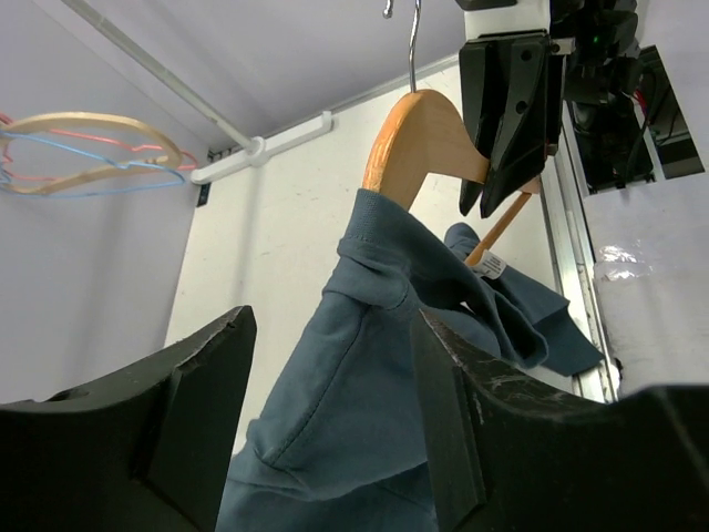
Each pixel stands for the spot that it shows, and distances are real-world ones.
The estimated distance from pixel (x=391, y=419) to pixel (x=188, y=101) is 73 centimeters.
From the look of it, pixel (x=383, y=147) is 21 centimeters from the camera.
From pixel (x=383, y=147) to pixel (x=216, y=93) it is 81 centimeters.
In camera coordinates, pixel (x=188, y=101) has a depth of 76 centimeters.
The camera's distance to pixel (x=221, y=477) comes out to 11 centimeters.
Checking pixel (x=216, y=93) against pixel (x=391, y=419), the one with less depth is pixel (x=391, y=419).
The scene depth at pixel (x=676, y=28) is 57 centimeters.
